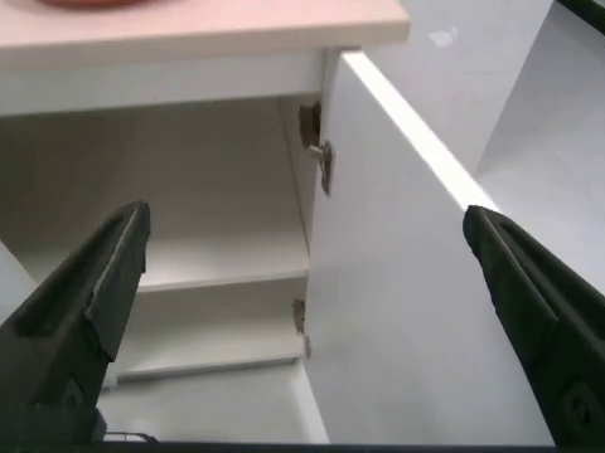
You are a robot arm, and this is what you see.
**Is the spot at pixel (357, 87) located more distant from the camera compared to the spot at pixel (151, 334)?**
no

**What's the range from the camera to the spot at pixel (545, 228)?**
1221 mm

**What is the depth value of the swung-out door at (407, 290)? Write "null" for anything that's not in the picture.**
302 mm

